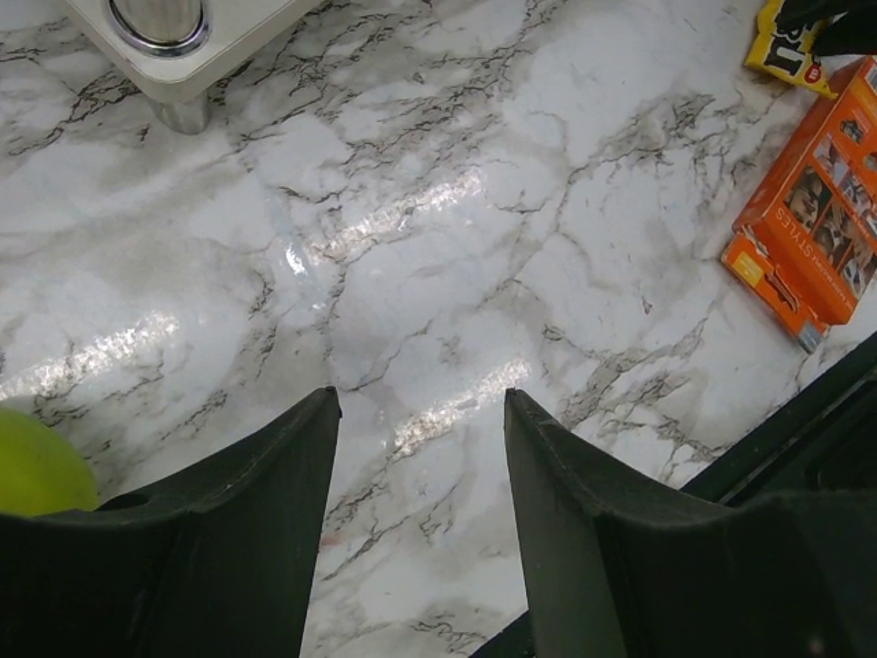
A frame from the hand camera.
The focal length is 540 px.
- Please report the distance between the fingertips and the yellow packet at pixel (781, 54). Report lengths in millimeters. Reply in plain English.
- Distance from the fingertips to the yellow packet at pixel (781, 54): 375 millimetres.
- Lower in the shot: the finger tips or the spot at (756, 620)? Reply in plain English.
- The spot at (756, 620) is lower in the shot.
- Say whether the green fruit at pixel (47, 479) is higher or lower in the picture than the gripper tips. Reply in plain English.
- The green fruit at pixel (47, 479) is lower in the picture.
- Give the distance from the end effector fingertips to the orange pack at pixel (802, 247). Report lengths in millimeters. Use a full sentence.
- From the end effector fingertips to the orange pack at pixel (802, 247) it is 312 millimetres.
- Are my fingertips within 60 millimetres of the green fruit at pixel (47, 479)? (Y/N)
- N
